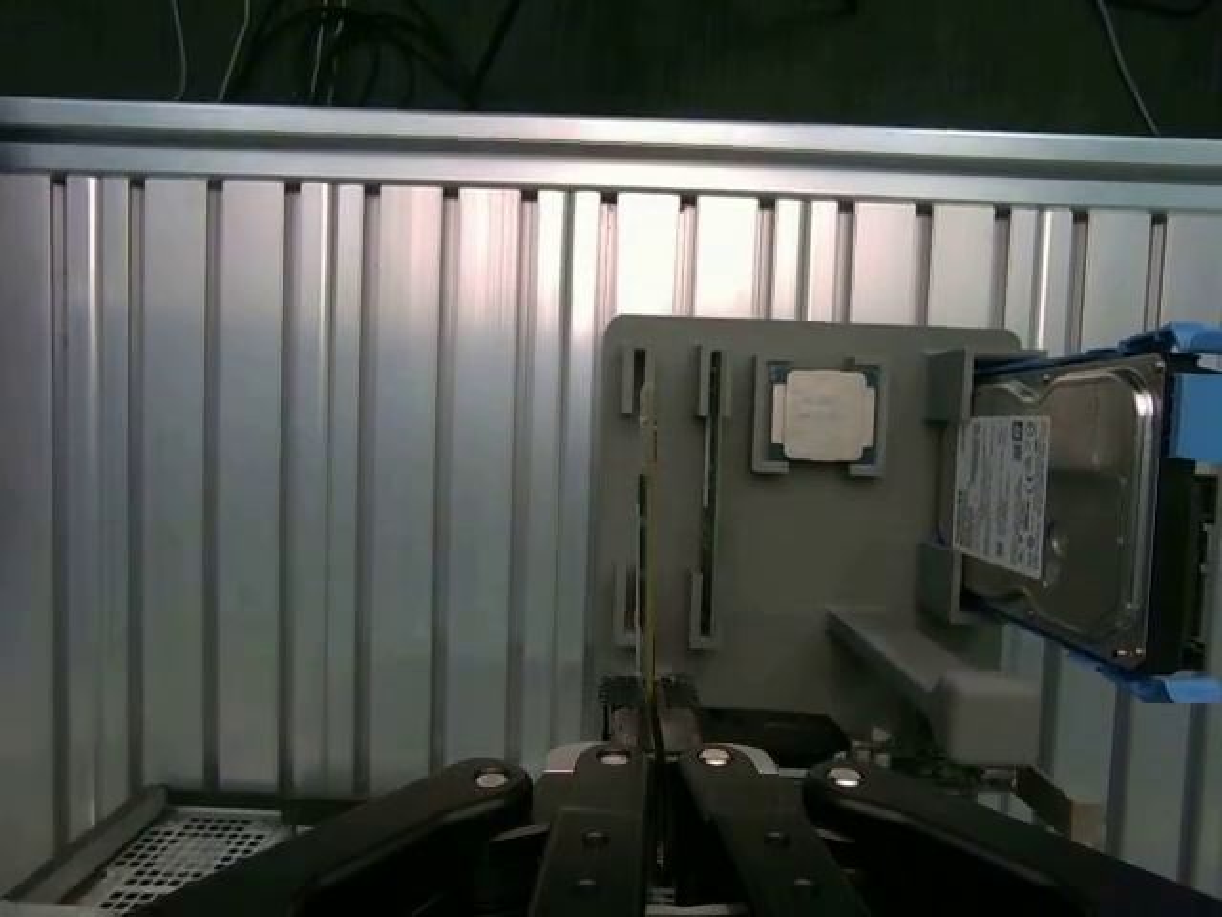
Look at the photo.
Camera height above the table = 15 inches
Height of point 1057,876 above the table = 12 inches
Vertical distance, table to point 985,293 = 0 inches
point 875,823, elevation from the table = 12 inches
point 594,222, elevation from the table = 0 inches
